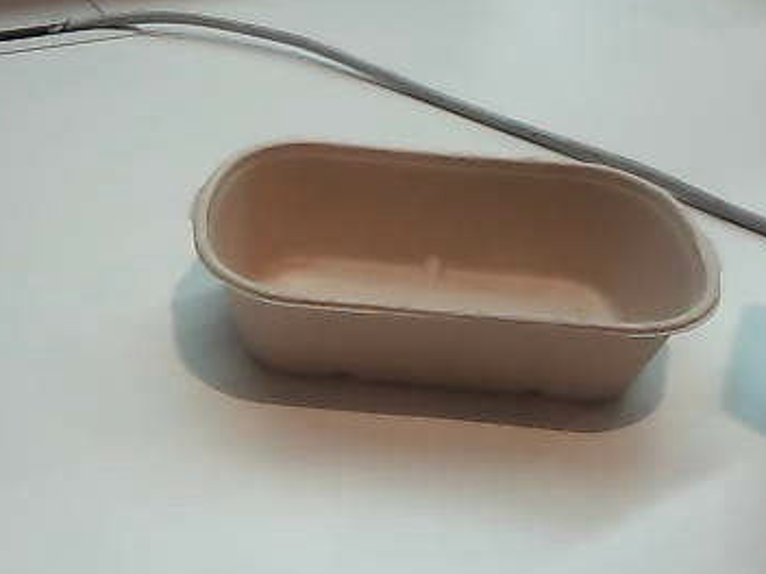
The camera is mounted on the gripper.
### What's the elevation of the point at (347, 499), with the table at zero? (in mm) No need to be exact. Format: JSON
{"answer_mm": 0}

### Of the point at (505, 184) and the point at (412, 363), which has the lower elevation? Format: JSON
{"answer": "point at (412, 363)"}

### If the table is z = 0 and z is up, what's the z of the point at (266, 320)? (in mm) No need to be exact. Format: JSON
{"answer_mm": 34}

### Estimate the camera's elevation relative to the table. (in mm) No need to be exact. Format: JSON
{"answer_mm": 243}

